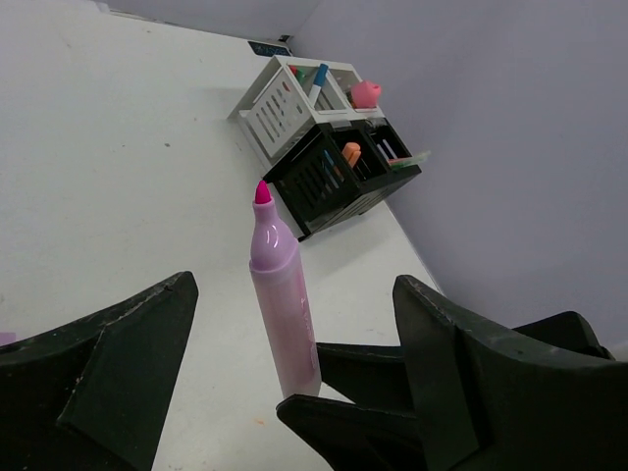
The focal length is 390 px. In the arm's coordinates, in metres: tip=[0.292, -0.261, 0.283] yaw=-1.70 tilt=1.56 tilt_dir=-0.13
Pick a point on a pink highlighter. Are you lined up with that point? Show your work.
Pink highlighter: pixel (276, 267)
Where the gripper would land if lowered vertically: (104, 417)
Error right in the image ≈ -0.018 m (as if seen from straight overhead; perspective puts the point's pixel right of the landing spot)
Error up in the image ≈ -0.008 m (as if seen from straight overhead; perspective puts the point's pixel above the landing spot)
Image right, in the arm's axes = (cos(yaw), sin(yaw)) = (cos(-1.70), sin(-1.70)) = (-0.129, -0.992)
Image up, in the arm's axes = (-sin(yaw), cos(yaw)) = (0.992, -0.129)
Move = error right × image right + error up × image up = -0.018 × (-0.129, -0.992) + (-0.008) × (0.992, -0.129) = (-0.006, 0.019) m
Target = tip + move = (0.292, -0.261) + (-0.006, 0.019) = (0.286, -0.242) m
Length of the move = √((-0.006)² + 0.019²) = 0.01992 m
Lined up (within 0.02 m)? 0.01992 < 0.02, so yes
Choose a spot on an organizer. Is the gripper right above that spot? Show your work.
Organizer: pixel (324, 191)
Where the gripper would land if lowered vertically: (104, 417)
Error right in the image ≈ 0.163 m
Error up in the image ≈ 0.290 m
Image right, in the arm's axes = (cos(yaw), sin(yaw)) = (cos(-1.70), sin(-1.70)) = (-0.129, -0.992)
Image up, in the arm's axes = (-sin(yaw), cos(yaw)) = (0.992, -0.129)
Move = error right × image right + error up × image up = 0.163 × (-0.129, -0.992) + 0.290 × (0.992, -0.129) = (0.267, -0.199) m
Target = tip + move = (0.292, -0.261) + (0.267, -0.199) = (0.559, -0.460) m
Length of the move = √(0.267² + (-0.199)²) = 0.333 m
Lined up (within 0.02 m)? 0.333 ≥ 0.02, so no
